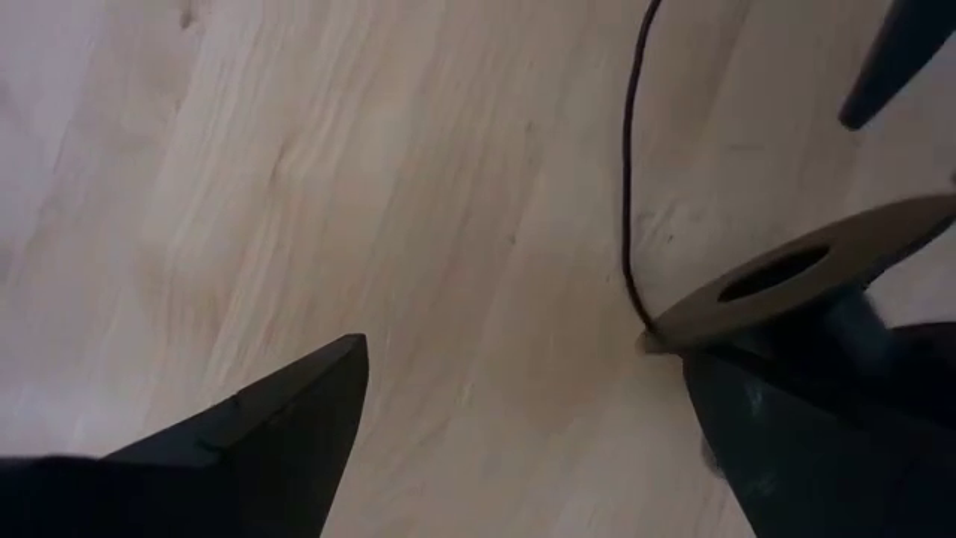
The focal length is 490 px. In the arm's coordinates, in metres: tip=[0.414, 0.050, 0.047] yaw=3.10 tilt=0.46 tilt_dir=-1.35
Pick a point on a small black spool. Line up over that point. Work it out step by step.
Small black spool: pixel (822, 387)
Where the gripper would land: (531, 347)
Offset right in the image ~ 0.049 m
Offset up in the image ~ -0.003 m
Image right, in the arm's axes = (cos(yaw), sin(yaw)) = (cos(3.10), sin(3.10)) = (-0.999, 0.042)
Image up, in the arm's axes = (-sin(yaw), cos(yaw)) = (-0.042, -0.999)
Move = offset right * image right + offset up * image up = 0.049 * (-0.999, 0.042) + (-0.003) * (-0.042, -0.999) = (-0.049, 0.005) m
New position = tip + move = (0.414, 0.050) + (-0.049, 0.005) = (0.365, 0.055) m
Distance to move = sqrt((-0.049)**2 + 0.005**2) = 0.049 m
Lined up already (within 0.02 m)? 0.049 >= 0.02, so no
